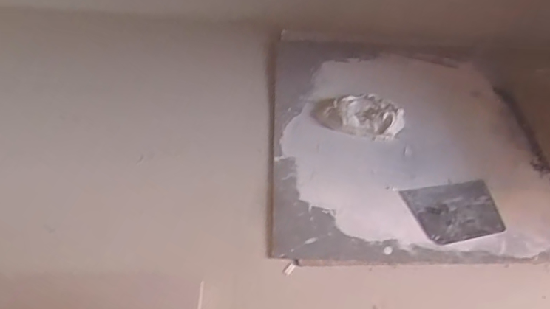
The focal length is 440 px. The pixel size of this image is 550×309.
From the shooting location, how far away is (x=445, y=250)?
0.620 m

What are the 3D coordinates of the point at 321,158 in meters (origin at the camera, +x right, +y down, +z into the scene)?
(0.076, 0.007, 0.715)

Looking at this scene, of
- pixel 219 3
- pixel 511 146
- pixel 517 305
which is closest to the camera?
pixel 517 305

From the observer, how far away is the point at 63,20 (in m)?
0.962

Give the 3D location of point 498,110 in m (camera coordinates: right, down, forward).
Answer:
(0.411, -0.081, 0.794)

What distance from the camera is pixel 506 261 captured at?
613 millimetres

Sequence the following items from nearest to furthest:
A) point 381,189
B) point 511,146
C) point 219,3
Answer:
point 381,189 → point 511,146 → point 219,3

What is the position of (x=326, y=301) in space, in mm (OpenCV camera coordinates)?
(67, 191, 576)

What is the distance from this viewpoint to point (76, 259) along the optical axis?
59.3 centimetres

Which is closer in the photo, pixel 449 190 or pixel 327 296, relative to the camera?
pixel 327 296

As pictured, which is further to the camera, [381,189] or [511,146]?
[511,146]

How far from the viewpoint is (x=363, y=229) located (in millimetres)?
635

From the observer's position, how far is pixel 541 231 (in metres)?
0.648

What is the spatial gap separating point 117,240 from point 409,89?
0.574 metres

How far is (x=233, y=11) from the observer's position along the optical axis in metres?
0.944

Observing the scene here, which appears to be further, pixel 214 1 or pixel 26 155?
pixel 214 1

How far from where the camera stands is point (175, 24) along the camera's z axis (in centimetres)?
102.0

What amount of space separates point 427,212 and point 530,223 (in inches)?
6.23

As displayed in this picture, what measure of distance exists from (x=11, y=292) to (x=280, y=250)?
347 millimetres

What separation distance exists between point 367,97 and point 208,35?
41.6cm

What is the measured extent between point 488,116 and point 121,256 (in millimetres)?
654

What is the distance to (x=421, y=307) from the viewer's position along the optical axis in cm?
57.6
